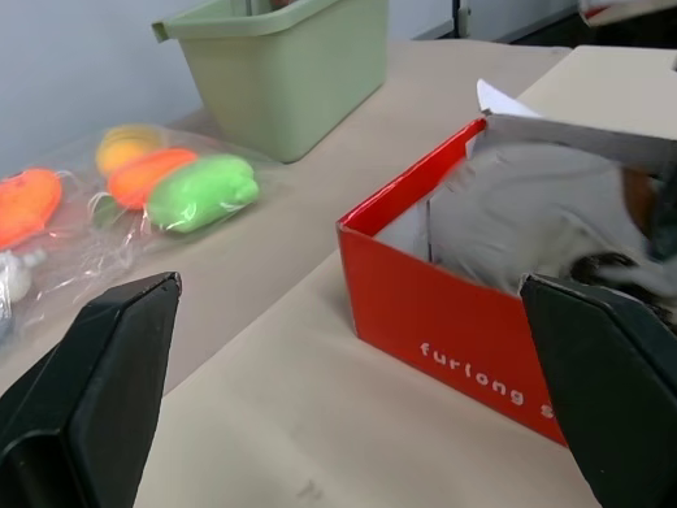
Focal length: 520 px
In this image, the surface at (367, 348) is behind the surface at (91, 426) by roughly 0.247m.
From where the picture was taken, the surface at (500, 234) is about 0.246m away.
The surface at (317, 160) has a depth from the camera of 0.520m.
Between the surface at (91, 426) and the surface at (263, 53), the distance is 0.438m.
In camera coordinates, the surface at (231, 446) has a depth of 0.261m.
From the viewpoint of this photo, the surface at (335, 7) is 0.504m away.
